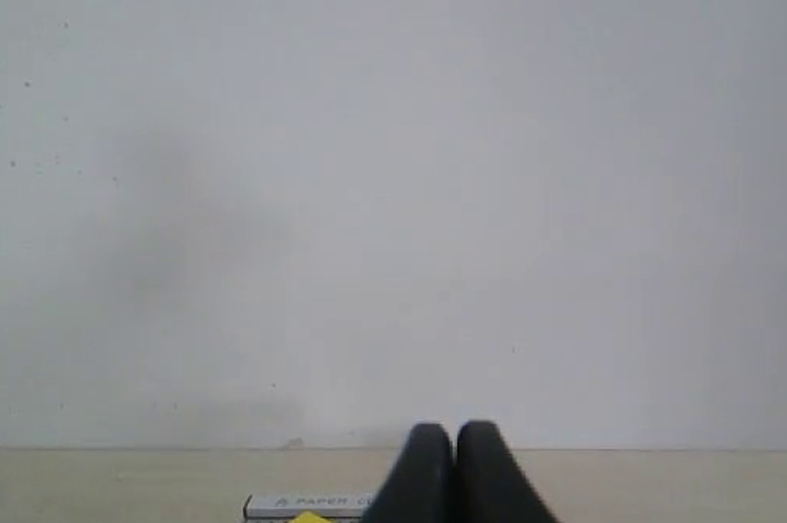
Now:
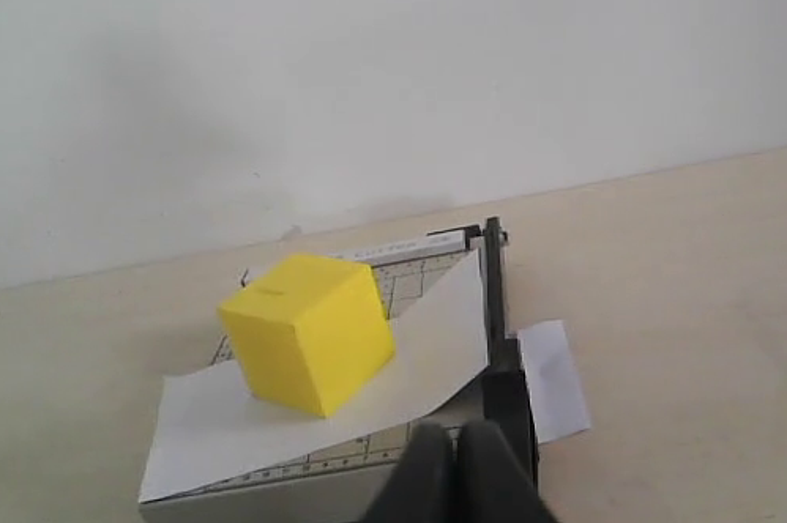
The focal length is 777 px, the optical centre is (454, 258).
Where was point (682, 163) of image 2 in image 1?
[671, 446]
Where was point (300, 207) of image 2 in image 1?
[307, 422]
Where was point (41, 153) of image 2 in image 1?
[77, 333]
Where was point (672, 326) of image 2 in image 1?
out of view
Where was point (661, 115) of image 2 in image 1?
[657, 401]
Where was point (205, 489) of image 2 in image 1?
out of view
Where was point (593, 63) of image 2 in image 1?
[602, 346]
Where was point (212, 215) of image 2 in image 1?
[222, 414]
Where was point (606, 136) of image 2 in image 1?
[604, 410]
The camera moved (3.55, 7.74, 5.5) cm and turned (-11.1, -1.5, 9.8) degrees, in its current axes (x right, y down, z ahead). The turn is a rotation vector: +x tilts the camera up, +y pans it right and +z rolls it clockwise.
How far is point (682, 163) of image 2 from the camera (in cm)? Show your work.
In image 1: (671, 446)
Lens distortion: small
Corrected for the turn = (671, 446) rotated by (11.1, 1.5, -9.8) degrees = (704, 253)
Disparity in y = 253 − 163 = 90 px
Pixels from centre = 253 − 258 = -5 px
Depth = (focal length × move down − pixels from centre × move ahead) ÷ disparity = (777 × 7.74 − (-5) × 5.5) ÷ 90 = (6013.98 − (-27.5)) ÷ 90 = 6041.48 ÷ 90 = 67.1 cm
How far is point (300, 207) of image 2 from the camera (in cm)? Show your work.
In image 1: (307, 422)
Lens distortion: small
Corrected for the turn = (307, 422) rotated by (11.1, 1.5, -9.8) degrees = (348, 290)
Disparity in y = 290 − 207 = 83 px
Pixels from centre = 290 − 258 = 32 px
Depth = (focal length × move down − pixels from centre × move ahead) ÷ disparity = (777 × 7.74 − 32 × 5.5) ÷ 83 = (6013.98 − 176) ÷ 83 = 5837.98 ÷ 83 = 70.3 cm
